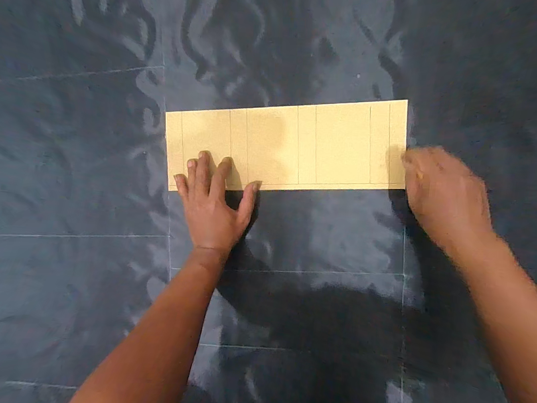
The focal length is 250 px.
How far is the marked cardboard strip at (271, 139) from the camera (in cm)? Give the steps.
Edges: (166, 147), (406, 143)
Physical size ≈ 37.6 cm
Size in pixels = √((406 - 166)² + (147 - 143)²) = 240 px
Distance = focal length × physical size / size in pixels = 250 × 37.6 / 240 = 39.2 cm
